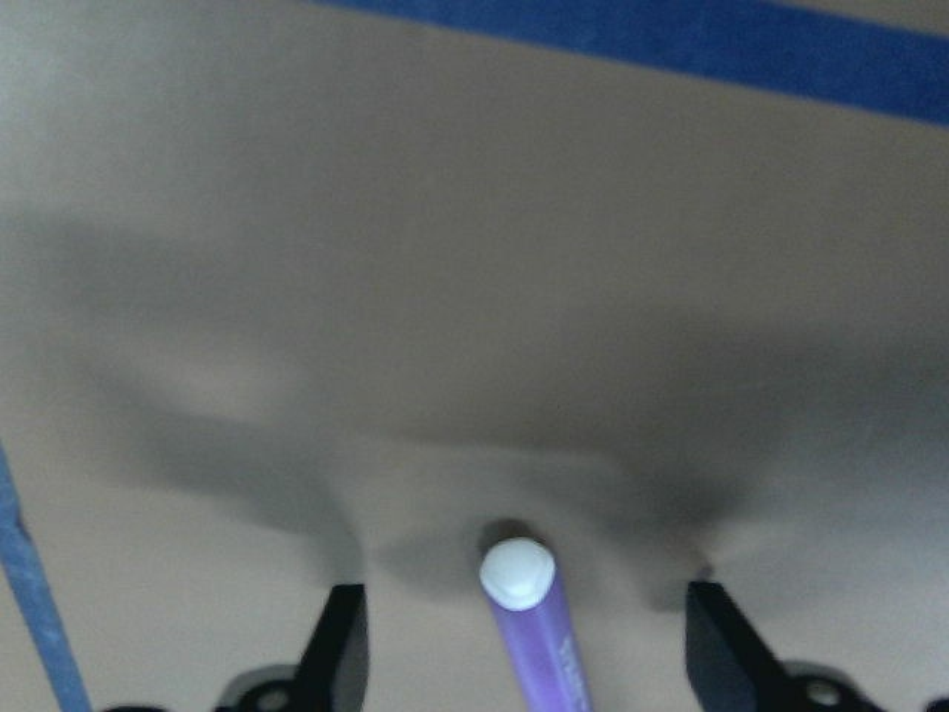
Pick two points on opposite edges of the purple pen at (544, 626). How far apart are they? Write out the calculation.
True size ≈ 1.5 cm
Endpoints: (504, 641), (568, 618)
Apparent size = √((568 - 504)² + (641 - 618)²) = 68 px
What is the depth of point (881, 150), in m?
0.092
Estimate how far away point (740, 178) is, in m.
0.096
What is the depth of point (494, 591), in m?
0.137
